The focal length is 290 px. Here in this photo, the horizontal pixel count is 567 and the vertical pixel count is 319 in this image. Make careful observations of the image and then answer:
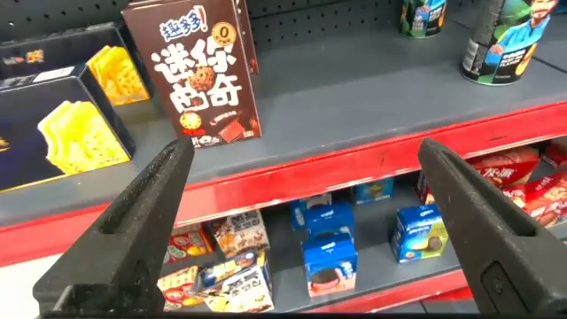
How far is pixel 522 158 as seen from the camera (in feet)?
2.127

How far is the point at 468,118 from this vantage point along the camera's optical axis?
0.318 metres

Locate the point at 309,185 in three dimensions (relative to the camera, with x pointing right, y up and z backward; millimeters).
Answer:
(28, -23, -307)

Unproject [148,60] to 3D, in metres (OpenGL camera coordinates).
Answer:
(-0.115, 0.088, -0.249)

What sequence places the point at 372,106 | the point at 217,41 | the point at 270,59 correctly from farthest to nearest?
the point at 270,59, the point at 372,106, the point at 217,41

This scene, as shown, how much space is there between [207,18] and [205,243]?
1.657ft

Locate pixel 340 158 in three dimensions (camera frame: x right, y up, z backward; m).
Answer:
(0.059, 0.006, -0.302)

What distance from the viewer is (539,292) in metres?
0.063

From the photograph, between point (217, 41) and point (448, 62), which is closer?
point (217, 41)

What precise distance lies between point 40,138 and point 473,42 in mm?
487

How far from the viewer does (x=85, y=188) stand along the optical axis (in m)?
0.298

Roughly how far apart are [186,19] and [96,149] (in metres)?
0.168

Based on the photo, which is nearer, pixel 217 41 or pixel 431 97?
pixel 217 41

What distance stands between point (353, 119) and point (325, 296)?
40.4cm

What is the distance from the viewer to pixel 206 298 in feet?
1.590

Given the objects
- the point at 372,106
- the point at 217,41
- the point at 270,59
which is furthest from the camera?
the point at 270,59

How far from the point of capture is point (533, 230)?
3.02 inches

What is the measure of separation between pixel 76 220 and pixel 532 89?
1.685 feet

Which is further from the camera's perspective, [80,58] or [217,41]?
[80,58]

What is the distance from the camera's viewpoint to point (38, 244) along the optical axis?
0.283m

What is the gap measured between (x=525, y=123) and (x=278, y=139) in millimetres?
281

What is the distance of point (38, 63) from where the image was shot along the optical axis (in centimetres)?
36.5

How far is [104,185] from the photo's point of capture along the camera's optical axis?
297 millimetres
